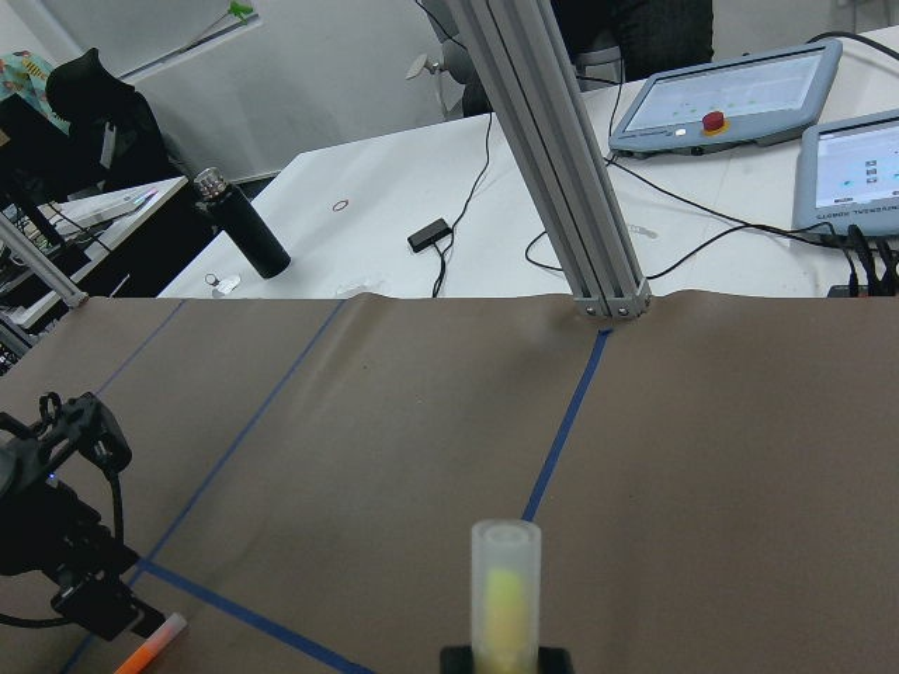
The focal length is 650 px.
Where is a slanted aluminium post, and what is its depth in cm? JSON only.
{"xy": [510, 35], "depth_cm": 46.1}
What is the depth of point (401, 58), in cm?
282.9
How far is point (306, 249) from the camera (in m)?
1.32
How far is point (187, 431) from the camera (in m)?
0.83
